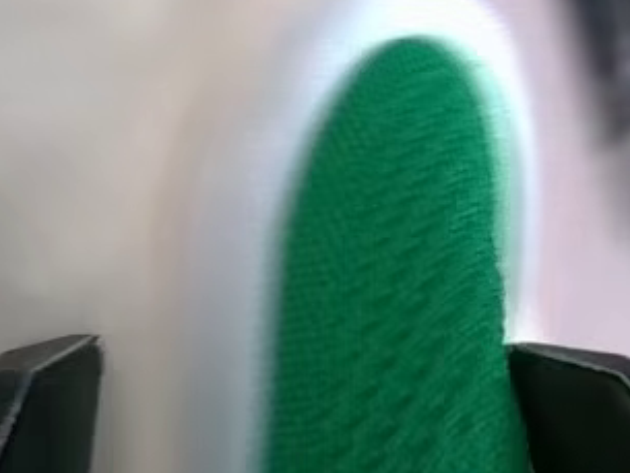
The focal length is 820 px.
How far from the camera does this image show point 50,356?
0.082 m

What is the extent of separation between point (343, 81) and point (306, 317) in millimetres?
33

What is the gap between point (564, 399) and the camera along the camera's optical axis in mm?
86

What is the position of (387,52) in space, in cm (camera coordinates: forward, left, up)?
(11.0, -0.9, 2.3)

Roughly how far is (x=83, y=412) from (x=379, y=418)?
0.032 meters

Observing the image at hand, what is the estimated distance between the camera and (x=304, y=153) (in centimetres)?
10.3

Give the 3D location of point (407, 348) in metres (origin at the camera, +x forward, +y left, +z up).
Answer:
(0.091, -0.010, -0.012)

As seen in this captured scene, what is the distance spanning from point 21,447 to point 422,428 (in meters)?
0.042

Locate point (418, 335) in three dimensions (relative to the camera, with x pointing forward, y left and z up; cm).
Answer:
(9.2, -1.1, -1.1)

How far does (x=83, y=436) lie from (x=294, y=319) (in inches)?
1.04

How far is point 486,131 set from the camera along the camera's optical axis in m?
0.113

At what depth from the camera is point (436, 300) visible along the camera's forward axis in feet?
0.312

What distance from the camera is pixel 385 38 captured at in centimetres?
11.5

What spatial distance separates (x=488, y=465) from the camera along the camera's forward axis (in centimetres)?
8.9

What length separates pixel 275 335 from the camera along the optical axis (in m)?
0.090

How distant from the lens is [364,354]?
0.295ft

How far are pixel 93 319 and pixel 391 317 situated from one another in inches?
1.46
